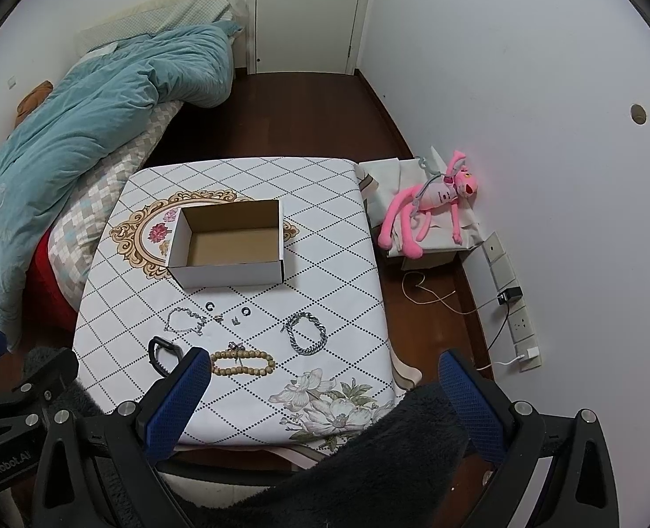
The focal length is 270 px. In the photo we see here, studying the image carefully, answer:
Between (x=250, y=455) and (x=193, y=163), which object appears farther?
(x=193, y=163)

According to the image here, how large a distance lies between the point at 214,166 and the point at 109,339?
42.9 centimetres

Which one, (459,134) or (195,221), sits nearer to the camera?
(195,221)

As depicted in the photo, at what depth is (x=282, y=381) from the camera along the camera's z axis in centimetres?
35.2

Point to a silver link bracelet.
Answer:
[306,333]

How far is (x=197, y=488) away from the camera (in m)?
0.258

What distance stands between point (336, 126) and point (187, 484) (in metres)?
1.673

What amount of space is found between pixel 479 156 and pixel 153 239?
95.0cm

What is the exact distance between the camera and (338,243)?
1.578ft

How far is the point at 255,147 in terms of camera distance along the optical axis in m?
1.285

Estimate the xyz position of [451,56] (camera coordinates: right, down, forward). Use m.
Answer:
(0.493, -0.819, 0.744)

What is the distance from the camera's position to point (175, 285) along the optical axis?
408mm

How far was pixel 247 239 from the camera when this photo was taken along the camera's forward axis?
464 mm

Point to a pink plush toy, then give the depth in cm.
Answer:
(433, 203), 85.8 cm

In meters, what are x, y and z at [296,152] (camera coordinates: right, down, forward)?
(-0.145, -0.562, 1.289)

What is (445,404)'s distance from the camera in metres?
0.297

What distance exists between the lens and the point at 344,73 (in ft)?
6.466

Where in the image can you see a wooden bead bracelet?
[242, 363]

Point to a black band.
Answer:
(162,353)

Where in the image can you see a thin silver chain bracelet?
(184, 319)

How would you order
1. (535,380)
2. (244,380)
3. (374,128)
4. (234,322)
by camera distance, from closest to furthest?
(244,380), (234,322), (535,380), (374,128)

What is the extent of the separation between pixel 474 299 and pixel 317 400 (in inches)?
29.26
